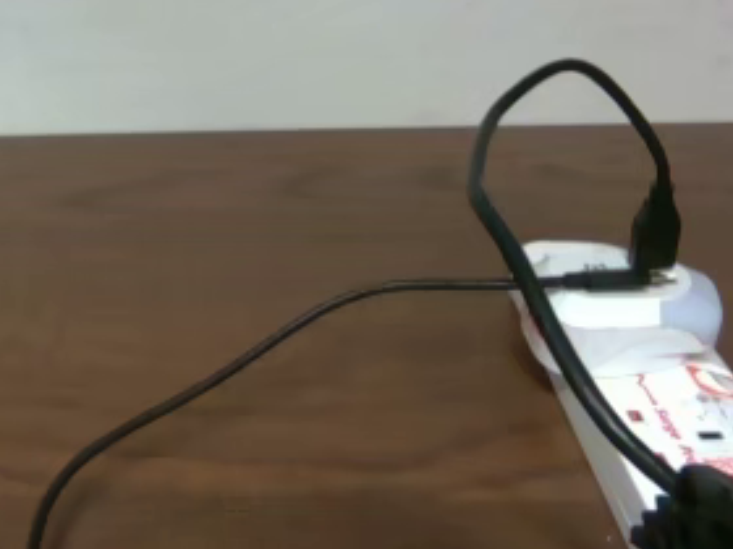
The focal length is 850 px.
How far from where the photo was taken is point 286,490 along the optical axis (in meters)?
0.318

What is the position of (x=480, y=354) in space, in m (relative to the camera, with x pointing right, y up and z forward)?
(0.048, -0.035, 0.395)

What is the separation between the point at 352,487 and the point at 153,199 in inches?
9.90

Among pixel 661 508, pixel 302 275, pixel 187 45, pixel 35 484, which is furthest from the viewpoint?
pixel 187 45

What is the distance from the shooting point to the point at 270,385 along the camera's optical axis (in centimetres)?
36.8

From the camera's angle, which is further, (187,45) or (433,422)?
(187,45)

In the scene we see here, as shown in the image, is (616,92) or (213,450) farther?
(616,92)

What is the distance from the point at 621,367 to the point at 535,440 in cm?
4.3

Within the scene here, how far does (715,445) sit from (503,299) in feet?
0.446

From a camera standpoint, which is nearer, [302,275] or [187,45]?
[302,275]

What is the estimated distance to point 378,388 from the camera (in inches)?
14.62

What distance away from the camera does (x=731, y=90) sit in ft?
2.040

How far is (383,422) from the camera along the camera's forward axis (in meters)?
0.353

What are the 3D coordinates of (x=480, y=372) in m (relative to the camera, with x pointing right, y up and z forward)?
(0.047, -0.042, 0.385)

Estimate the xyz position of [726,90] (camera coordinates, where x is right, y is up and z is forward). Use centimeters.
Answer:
(23.7, 12.5, 62.1)

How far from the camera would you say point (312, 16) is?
1.807 feet

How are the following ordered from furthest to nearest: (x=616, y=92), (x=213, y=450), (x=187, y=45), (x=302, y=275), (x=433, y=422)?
1. (x=616, y=92)
2. (x=187, y=45)
3. (x=302, y=275)
4. (x=433, y=422)
5. (x=213, y=450)

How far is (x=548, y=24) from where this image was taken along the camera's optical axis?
0.575 m

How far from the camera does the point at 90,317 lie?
399mm

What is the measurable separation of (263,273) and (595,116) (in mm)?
302

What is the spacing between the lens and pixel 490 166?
55.9cm

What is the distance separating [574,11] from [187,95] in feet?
0.844

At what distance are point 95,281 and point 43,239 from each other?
0.190 feet
